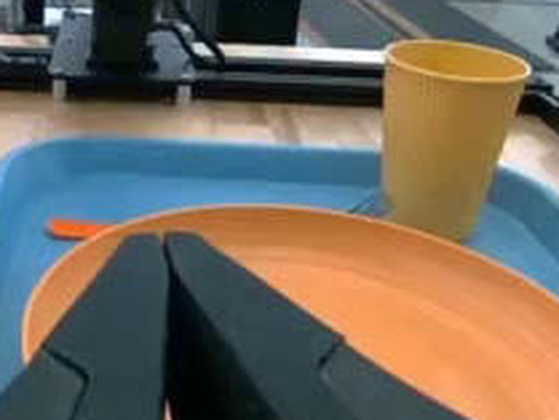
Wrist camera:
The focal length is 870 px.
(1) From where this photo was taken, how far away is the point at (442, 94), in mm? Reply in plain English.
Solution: I'd estimate 517 millimeters.
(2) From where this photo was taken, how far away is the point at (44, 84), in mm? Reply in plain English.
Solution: I'd estimate 741 millimeters.
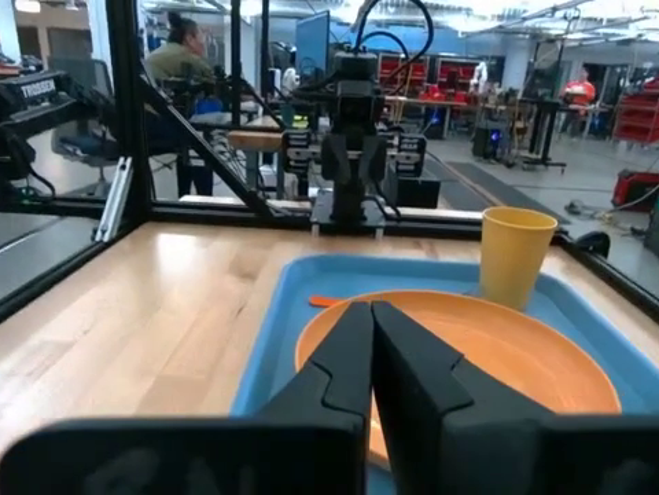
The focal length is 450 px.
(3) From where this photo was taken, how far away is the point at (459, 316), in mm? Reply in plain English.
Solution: I'd estimate 473 millimeters.
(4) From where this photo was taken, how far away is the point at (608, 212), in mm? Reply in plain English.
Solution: I'd estimate 3925 millimeters.
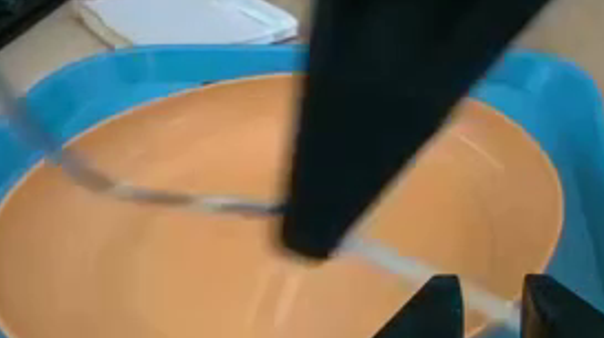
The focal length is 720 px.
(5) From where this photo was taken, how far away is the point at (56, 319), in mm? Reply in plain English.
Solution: I'd estimate 306 millimeters.
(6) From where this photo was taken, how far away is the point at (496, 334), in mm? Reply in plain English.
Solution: I'd estimate 287 millimeters.
